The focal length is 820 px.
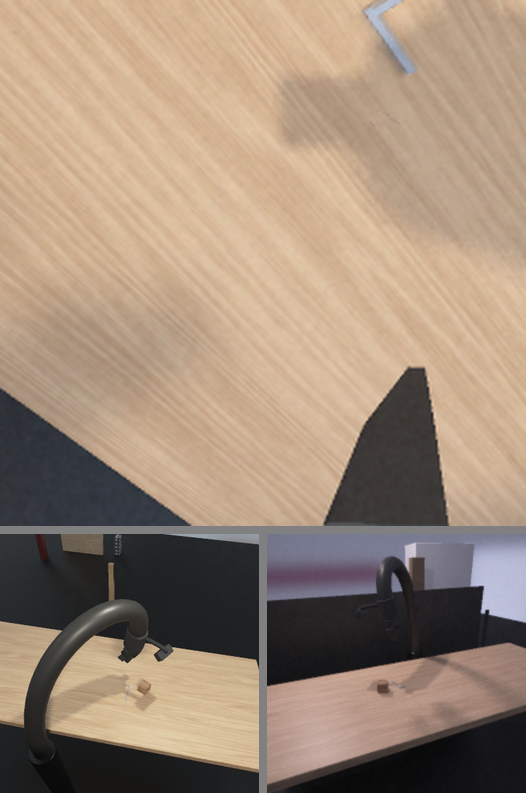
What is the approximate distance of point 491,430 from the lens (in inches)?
17.89

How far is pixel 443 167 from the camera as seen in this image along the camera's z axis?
1.124ft

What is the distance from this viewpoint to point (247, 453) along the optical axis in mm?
493

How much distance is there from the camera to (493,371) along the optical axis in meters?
0.422

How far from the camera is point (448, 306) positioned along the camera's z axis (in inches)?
15.56

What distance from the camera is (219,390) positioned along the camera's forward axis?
457 millimetres
